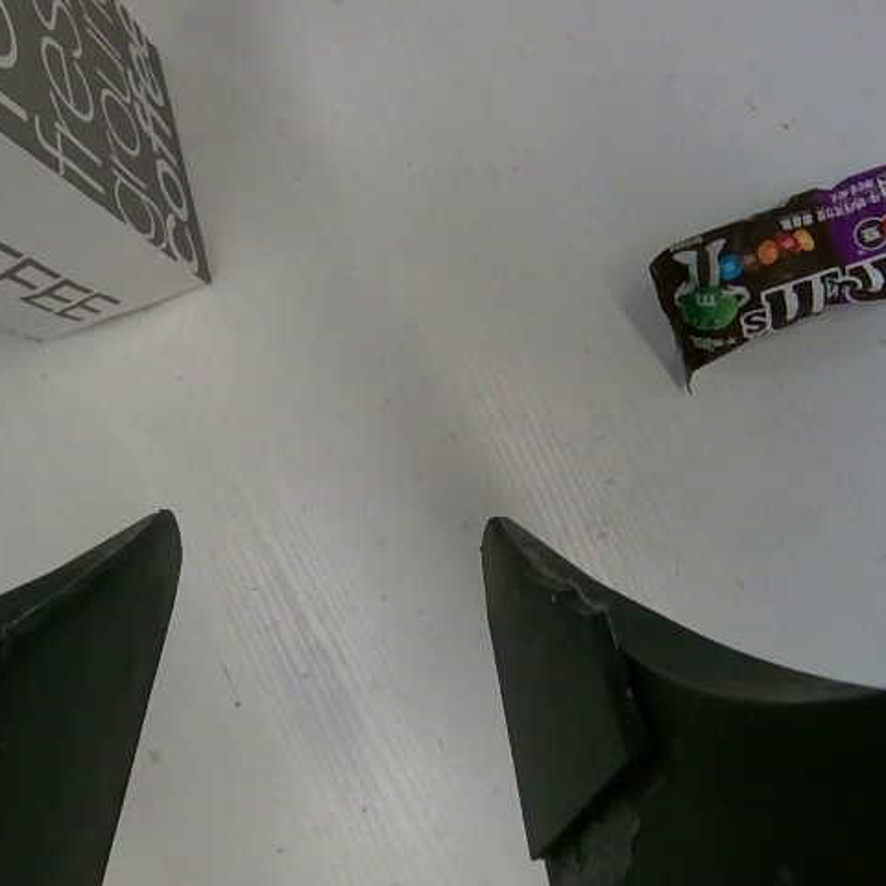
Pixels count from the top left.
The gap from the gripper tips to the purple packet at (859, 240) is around 25 cm.
